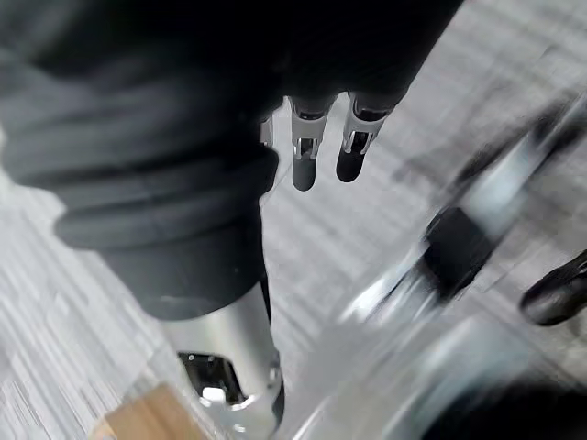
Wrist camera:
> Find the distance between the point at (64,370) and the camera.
105.2cm
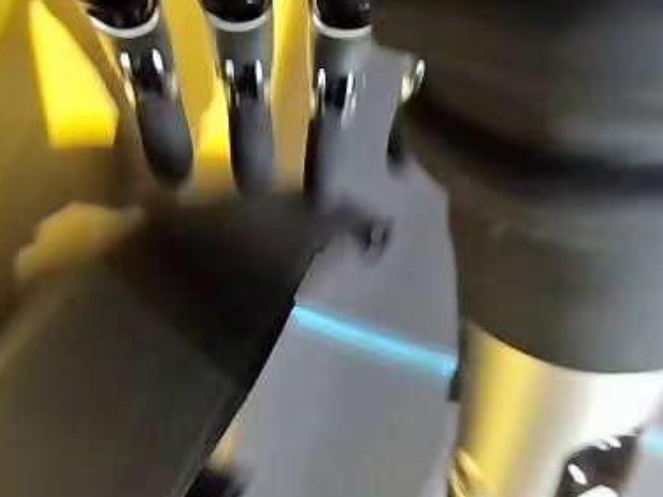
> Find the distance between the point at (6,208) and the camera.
13.8cm
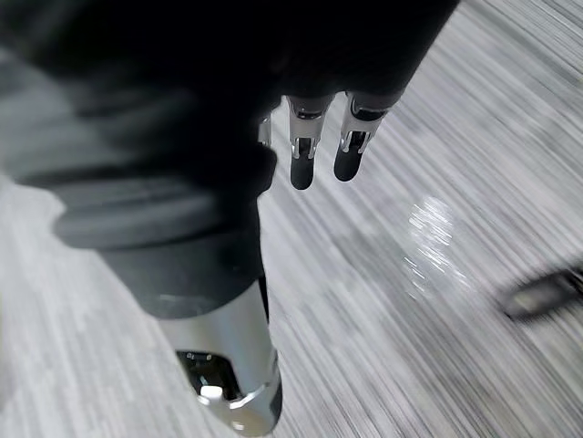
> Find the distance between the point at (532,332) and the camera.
47.5cm
